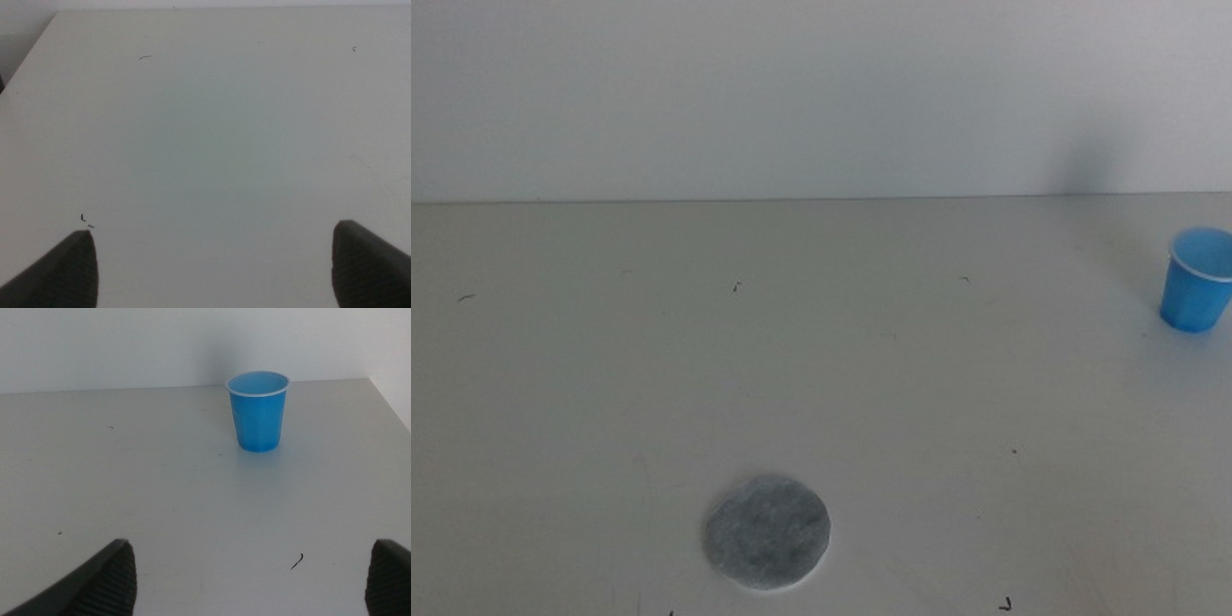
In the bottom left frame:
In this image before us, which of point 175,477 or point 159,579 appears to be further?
point 175,477

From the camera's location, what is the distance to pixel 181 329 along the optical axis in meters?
0.586

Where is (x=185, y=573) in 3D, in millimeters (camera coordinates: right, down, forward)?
(-16, 87, 304)

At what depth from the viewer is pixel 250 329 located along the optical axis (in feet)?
1.896

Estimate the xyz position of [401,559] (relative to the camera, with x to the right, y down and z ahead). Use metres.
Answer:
(0.050, 0.025, 0.097)

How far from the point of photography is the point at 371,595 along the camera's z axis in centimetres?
11.3

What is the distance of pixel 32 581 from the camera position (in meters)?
0.314

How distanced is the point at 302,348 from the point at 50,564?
18.02 inches

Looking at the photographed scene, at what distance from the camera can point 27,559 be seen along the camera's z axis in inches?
13.21

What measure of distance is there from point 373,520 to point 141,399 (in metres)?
0.400

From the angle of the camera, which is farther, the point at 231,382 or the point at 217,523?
the point at 231,382

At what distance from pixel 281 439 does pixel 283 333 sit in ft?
0.653

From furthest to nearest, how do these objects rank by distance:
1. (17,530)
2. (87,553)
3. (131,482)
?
(131,482)
(17,530)
(87,553)

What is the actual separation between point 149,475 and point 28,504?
123 mm

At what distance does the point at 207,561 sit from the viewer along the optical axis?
312 millimetres

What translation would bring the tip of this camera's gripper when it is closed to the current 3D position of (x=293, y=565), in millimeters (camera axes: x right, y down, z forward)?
(54, 48, 180)

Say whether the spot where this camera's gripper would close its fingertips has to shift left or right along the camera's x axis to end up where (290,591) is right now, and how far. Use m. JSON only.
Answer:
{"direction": "right", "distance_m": 0.048}

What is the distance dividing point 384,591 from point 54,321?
61.7 centimetres

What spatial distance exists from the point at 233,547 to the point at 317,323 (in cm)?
39.2

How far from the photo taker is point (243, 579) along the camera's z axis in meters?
0.292

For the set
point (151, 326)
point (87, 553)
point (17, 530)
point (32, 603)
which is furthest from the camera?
point (151, 326)

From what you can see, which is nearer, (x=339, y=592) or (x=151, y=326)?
(x=339, y=592)

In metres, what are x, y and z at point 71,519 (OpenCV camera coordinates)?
(-0.127, 0.055, 0.375)

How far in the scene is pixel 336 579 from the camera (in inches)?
11.17

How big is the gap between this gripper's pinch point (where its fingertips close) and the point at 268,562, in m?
0.195

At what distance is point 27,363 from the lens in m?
0.639

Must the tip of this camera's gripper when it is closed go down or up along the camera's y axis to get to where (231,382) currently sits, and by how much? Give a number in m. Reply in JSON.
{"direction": "up", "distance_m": 0.123}
